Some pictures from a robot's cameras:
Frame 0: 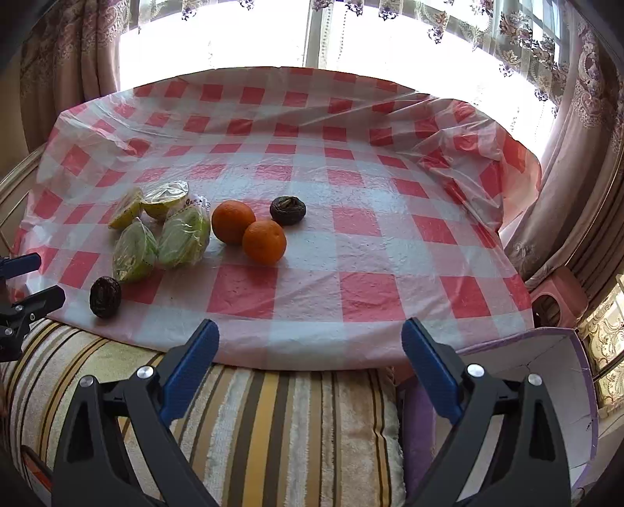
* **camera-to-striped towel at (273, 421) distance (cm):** 12.5
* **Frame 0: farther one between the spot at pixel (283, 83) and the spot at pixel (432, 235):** spot at pixel (283, 83)
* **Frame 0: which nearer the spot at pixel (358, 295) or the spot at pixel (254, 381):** spot at pixel (254, 381)
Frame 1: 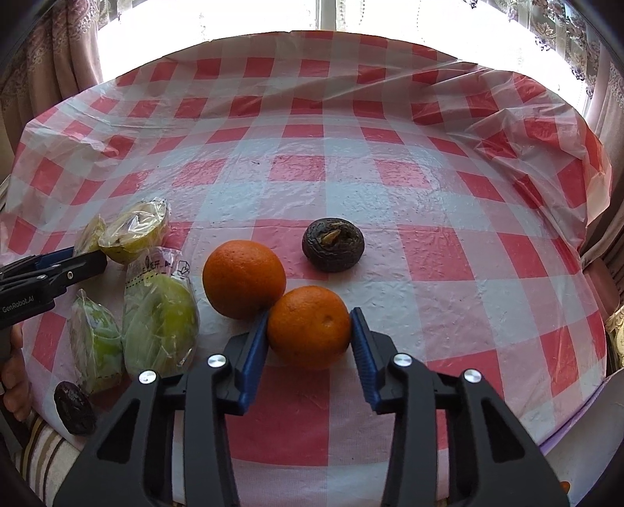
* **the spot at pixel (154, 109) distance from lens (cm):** 33.9
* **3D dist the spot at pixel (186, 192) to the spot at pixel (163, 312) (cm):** 17.2
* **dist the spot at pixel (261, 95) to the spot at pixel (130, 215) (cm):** 34.7
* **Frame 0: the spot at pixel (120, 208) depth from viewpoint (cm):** 22.9
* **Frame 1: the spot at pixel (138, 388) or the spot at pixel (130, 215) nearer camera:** spot at pixel (138, 388)
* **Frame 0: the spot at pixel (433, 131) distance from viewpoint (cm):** 42.1
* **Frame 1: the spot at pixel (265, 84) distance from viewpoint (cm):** 37.0
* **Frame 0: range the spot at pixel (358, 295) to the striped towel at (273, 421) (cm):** 12.9
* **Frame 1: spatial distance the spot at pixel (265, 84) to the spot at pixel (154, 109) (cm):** 23.1
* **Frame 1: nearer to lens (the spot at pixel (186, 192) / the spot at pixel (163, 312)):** spot at pixel (163, 312)
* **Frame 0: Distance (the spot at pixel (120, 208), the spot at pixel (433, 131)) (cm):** 58.0
